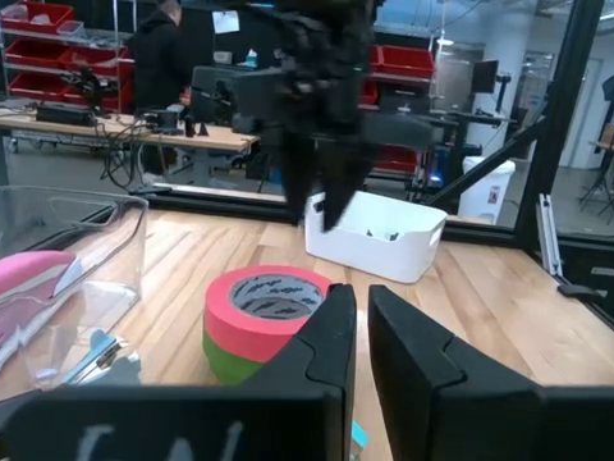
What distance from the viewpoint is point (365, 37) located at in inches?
12.41

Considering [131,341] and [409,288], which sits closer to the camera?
[131,341]

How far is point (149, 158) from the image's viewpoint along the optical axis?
2589 millimetres

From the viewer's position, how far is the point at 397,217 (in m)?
0.68

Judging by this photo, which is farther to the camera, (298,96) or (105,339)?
(105,339)

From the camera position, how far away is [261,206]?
2.666ft

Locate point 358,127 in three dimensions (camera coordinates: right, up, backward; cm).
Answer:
(3.7, 7.4, -29.5)

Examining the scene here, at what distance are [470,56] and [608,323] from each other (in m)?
4.59

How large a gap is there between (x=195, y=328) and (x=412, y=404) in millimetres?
390

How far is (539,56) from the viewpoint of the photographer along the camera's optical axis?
13.937 ft

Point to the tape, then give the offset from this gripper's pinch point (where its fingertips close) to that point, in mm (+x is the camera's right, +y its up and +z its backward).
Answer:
(243,325), offset (-62, -50, -199)

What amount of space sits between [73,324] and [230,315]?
192mm

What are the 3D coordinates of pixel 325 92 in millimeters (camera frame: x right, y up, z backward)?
(14, 101, -306)

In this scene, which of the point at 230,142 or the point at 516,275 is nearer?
the point at 516,275

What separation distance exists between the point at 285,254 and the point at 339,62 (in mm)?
368

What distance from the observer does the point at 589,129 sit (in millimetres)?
4899

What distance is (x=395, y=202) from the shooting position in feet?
2.22

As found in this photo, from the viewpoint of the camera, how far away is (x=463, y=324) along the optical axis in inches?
18.92
